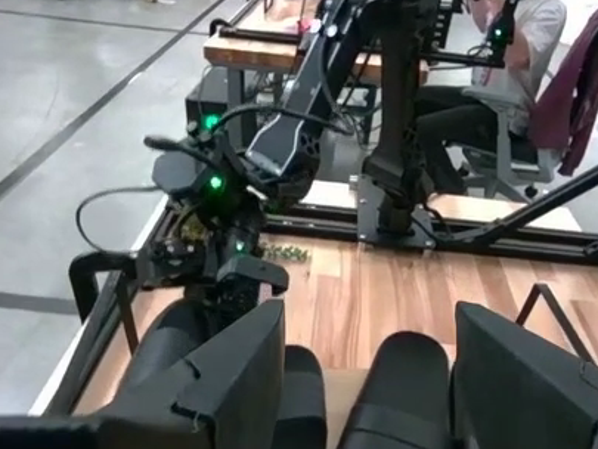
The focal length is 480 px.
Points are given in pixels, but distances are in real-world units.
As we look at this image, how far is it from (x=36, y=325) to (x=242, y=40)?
129.3 cm

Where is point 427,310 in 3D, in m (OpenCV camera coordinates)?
(0.186, 0.124, 0.674)

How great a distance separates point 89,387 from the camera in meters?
0.548

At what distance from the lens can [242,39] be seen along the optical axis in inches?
72.16

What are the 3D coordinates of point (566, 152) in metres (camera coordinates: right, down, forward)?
(1.262, -0.339, 2.174)

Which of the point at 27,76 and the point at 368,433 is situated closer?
the point at 368,433

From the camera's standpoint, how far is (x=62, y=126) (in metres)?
3.176

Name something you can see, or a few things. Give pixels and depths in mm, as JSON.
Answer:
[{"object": "table", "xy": [353, 300], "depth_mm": 686}]

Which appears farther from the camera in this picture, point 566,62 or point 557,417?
point 566,62

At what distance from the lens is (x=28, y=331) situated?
5.818 ft

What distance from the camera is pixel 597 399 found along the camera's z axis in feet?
0.195

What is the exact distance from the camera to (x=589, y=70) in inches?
80.36

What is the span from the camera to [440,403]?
43.9 cm

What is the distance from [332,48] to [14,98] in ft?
12.048

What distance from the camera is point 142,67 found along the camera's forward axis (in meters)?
4.213

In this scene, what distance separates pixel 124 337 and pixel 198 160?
289 mm

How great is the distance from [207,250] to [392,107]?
30.3 cm

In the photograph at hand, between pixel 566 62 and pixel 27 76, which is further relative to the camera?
pixel 27 76
